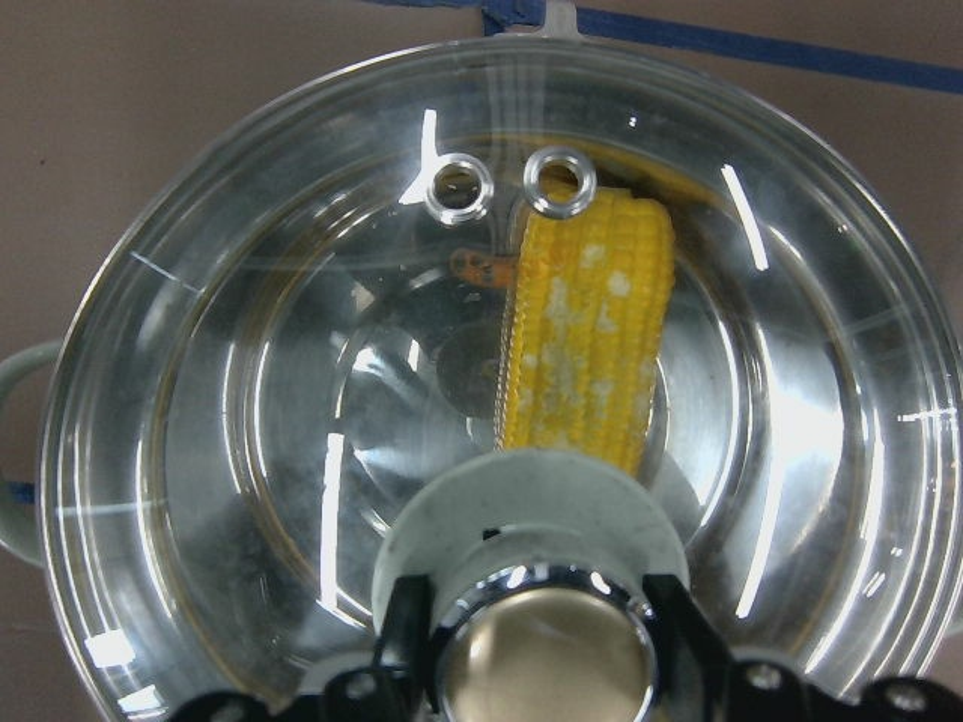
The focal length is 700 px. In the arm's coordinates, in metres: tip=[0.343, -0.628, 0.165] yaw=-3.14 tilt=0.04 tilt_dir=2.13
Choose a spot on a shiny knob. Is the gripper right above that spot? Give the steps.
Shiny knob: pixel (542, 661)
Going straight down, the gripper lands at: (536, 612)
Error right in the picture ≈ -0.001 m
Error up in the picture ≈ 0.007 m, ignoring height (the point only appears below the landing spot because of the viewpoint)
Picture right, in the arm's axes = (cos(yaw), sin(yaw)) = (cos(-3.14), sin(-3.14)) = (-1.000, -0.002)
Picture up, in the arm's axes = (-sin(yaw), cos(yaw)) = (0.002, -1.000)
Move = error right × picture right + error up × picture up = -0.001 × (-1.000, -0.002) + 0.007 × (0.002, -1.000) = (0.001, -0.007) m
Goal = tip + move = (0.343, -0.628) + (0.001, -0.007) = (0.344, -0.635) m
Length of the move = √(0.001² + (-0.007)²) = 0.007 m
Lined up (within 0.02 m)? 0.007 < 0.02, so yes
